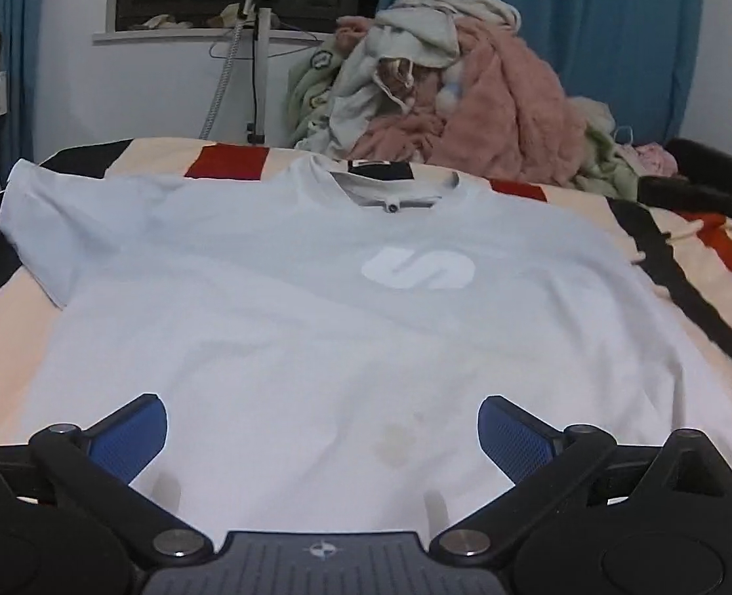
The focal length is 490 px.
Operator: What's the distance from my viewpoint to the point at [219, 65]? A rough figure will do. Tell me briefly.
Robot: Seen from the camera, the point at [219, 65] lies at a depth of 151 centimetres.
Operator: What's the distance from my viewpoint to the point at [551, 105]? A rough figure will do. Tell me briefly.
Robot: Seen from the camera, the point at [551, 105] lies at a depth of 118 centimetres.
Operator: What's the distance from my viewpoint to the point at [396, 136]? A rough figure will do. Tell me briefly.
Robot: Seen from the camera, the point at [396, 136] lies at a depth of 122 centimetres.
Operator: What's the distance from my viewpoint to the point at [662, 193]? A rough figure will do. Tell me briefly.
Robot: Seen from the camera, the point at [662, 193] lies at a depth of 116 centimetres.
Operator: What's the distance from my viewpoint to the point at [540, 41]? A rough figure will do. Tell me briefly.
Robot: Seen from the camera, the point at [540, 41] lies at a depth of 157 centimetres.
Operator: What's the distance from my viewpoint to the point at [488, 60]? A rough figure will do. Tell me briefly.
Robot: Seen from the camera, the point at [488, 60] lies at a depth of 110 centimetres.
